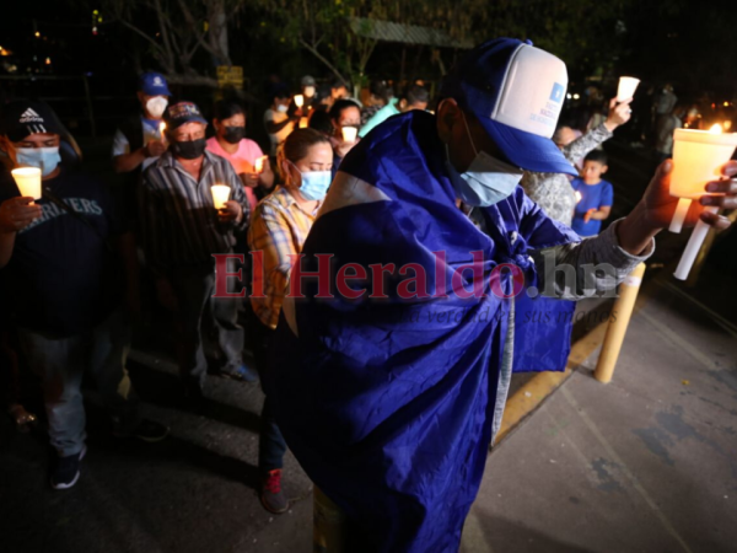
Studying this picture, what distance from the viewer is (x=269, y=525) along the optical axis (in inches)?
118

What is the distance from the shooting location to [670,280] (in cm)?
696

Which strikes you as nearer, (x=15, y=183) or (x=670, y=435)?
(x=15, y=183)

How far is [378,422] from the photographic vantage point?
1.60m

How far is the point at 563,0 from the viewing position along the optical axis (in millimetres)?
21672

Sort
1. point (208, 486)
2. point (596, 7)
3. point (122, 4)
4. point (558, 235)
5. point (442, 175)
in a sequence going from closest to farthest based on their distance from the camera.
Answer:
1. point (442, 175)
2. point (558, 235)
3. point (208, 486)
4. point (122, 4)
5. point (596, 7)

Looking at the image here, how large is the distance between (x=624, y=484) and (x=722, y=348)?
286 cm

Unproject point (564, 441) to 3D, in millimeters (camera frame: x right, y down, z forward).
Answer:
(1462, 1233, 3748)

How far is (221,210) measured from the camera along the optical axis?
3.62 m

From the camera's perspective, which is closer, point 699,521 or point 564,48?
point 699,521

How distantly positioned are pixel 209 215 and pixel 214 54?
559 inches

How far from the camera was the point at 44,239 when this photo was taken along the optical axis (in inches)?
112

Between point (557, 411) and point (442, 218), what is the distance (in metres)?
3.13

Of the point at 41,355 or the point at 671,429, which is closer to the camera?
the point at 41,355

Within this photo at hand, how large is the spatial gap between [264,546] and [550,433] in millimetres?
2229

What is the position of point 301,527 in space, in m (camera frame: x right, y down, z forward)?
(-0.40, 1.50, 3.01)

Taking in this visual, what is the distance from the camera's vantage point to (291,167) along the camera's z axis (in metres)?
2.80

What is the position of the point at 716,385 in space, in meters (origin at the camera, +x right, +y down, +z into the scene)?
(3.19, 0.99, 4.60)

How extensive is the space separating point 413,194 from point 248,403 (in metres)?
3.12

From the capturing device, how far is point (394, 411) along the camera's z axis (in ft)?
5.26

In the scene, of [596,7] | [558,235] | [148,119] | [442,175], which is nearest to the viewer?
[442,175]

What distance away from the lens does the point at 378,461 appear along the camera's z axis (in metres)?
1.60

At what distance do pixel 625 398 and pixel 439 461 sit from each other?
3.34 m
